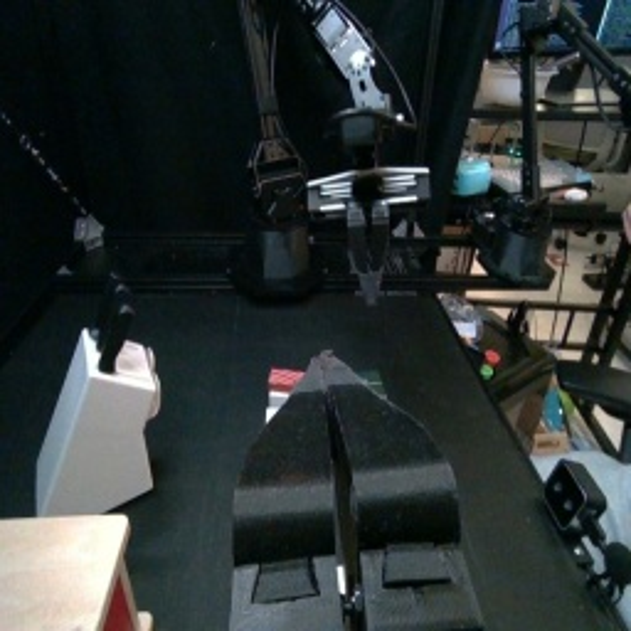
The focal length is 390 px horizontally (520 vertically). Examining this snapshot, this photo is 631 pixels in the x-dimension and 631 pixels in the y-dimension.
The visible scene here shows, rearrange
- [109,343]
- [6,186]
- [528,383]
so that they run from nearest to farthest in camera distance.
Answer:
[109,343] < [6,186] < [528,383]

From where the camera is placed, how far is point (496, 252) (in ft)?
2.548

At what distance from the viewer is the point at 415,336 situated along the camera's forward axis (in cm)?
65.5

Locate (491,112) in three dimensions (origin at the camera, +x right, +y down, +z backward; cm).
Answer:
(45.1, -39.9, -98.8)

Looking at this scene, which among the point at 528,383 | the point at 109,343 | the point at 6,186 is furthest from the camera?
the point at 528,383

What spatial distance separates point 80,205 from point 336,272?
570 millimetres

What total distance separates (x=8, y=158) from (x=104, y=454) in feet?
1.620

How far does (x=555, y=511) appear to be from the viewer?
40.8 centimetres

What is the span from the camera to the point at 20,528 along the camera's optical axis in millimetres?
263

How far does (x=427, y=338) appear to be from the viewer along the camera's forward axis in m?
0.653

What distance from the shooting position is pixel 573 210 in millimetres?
963

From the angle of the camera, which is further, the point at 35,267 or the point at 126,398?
the point at 35,267

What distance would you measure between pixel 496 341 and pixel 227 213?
70.4cm

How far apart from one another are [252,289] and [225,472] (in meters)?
0.301

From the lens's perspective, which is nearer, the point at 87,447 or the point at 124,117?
the point at 87,447

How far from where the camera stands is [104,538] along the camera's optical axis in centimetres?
26.3

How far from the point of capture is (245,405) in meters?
0.530

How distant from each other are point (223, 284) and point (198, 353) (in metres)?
0.163

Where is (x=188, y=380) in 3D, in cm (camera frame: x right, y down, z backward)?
(-18.5, 6.8, -55.8)

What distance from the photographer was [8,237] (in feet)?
2.059

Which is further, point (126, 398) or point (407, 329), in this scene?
point (407, 329)

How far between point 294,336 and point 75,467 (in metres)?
0.348

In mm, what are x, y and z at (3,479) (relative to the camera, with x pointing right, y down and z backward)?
(-357, 138, -436)
